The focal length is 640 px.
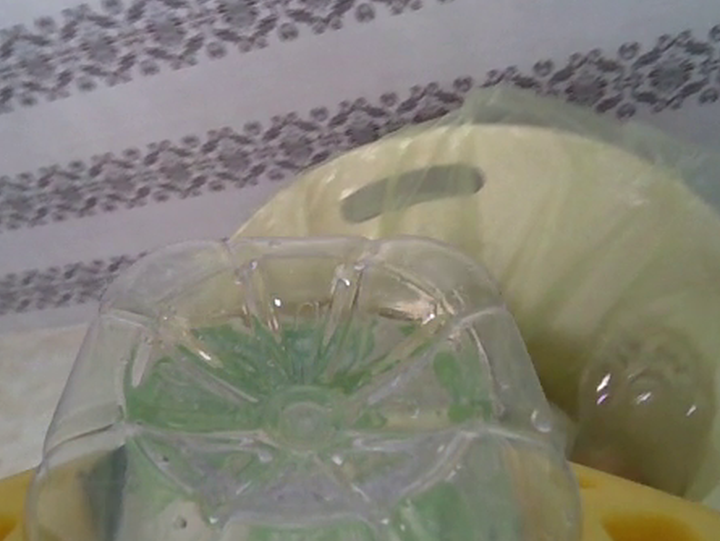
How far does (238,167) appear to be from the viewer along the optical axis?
1.880 feet

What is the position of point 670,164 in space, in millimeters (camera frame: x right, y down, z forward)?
(143, -49, 303)

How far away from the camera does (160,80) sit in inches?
19.75

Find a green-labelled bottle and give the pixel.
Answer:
(304, 415)

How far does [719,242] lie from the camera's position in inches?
11.13

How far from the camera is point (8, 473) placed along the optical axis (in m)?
0.662

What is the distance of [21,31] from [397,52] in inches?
11.55

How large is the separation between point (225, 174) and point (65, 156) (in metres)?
0.151

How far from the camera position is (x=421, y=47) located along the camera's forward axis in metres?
0.476

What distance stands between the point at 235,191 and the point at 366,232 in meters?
0.232

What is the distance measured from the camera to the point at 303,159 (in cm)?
56.4

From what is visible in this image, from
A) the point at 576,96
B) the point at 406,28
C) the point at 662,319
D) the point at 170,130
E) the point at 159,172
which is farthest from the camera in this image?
the point at 159,172

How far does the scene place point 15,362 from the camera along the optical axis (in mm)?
765

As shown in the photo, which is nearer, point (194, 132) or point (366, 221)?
point (366, 221)

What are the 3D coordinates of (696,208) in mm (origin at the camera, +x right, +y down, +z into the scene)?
(149, -28, 293)

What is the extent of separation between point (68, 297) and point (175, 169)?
26.9cm

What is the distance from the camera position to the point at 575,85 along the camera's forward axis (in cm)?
49.8

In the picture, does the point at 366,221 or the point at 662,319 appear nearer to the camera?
the point at 662,319
